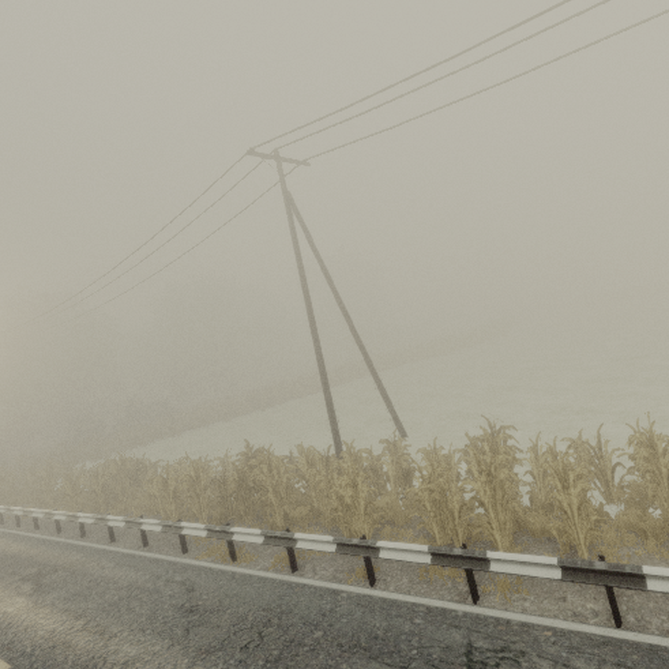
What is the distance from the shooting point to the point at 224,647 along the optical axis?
744cm

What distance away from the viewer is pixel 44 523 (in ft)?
62.6

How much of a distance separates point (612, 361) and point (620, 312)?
32.5m

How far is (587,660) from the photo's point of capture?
5403mm

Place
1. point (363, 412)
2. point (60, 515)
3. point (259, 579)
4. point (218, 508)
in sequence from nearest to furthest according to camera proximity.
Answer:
1. point (259, 579)
2. point (218, 508)
3. point (60, 515)
4. point (363, 412)

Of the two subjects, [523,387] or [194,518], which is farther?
[523,387]

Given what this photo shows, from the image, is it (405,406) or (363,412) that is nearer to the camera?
(405,406)

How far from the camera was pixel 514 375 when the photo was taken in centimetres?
2904

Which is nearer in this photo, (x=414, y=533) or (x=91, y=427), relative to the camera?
(x=414, y=533)

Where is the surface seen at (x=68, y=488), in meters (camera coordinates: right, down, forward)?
(-10.53, 6.04, 18.48)

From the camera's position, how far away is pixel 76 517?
609 inches

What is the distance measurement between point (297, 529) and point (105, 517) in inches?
259

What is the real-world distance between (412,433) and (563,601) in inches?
569

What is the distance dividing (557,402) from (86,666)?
62.5 feet

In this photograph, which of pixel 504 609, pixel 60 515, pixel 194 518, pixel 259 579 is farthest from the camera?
pixel 60 515

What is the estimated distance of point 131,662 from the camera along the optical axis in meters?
7.68

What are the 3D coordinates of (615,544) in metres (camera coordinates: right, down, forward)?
(4.89, 3.62, 7.69)

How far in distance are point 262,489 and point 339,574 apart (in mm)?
3972

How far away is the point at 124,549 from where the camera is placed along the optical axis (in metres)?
13.2
